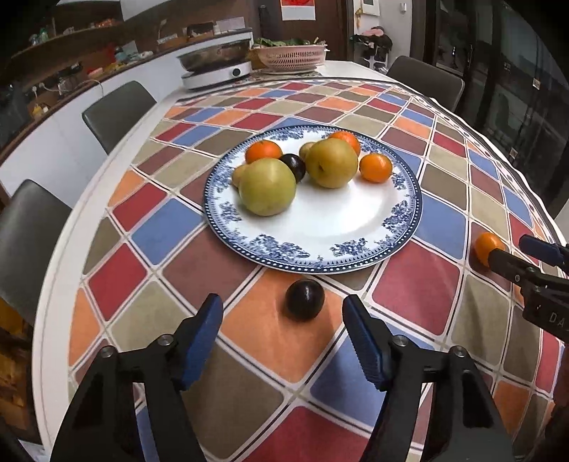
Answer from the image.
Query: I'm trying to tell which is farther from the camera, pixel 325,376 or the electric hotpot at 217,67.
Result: Between pixel 325,376 and the electric hotpot at 217,67, the one lying at greater depth is the electric hotpot at 217,67.
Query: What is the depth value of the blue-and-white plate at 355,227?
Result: The depth of the blue-and-white plate at 355,227 is 7 inches.
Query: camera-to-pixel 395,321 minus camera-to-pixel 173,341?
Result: Pixel 395,321 sits deeper in the scene than pixel 173,341, by 2 inches.
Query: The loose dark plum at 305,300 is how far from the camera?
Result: The camera sees the loose dark plum at 305,300 at a depth of 5 inches.
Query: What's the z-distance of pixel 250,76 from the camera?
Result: The distance from the camera to pixel 250,76 comes out to 23 inches.
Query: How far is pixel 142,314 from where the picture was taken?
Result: The z-distance from the camera to pixel 142,314 is 6 inches.
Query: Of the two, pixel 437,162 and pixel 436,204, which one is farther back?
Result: Of pixel 437,162 and pixel 436,204, the more distant from the viewpoint is pixel 437,162.
